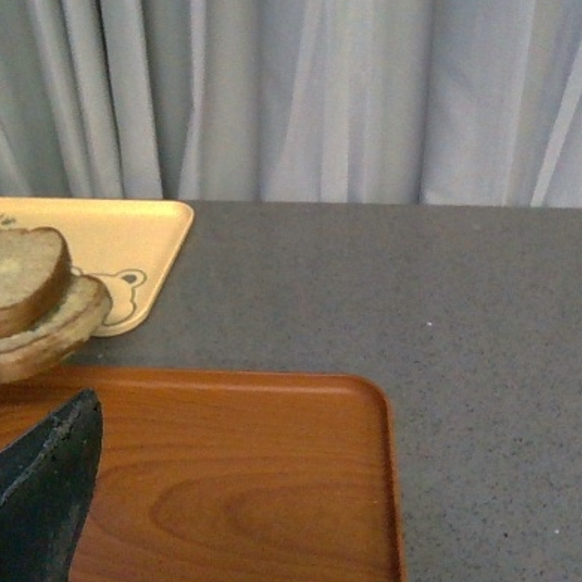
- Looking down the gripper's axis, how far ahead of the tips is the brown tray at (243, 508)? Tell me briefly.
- 16.1 centimeters in the pointing direction.
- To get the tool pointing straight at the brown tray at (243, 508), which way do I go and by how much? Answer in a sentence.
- Move the gripper 4.1 centimeters left and 22.8 centimeters down.
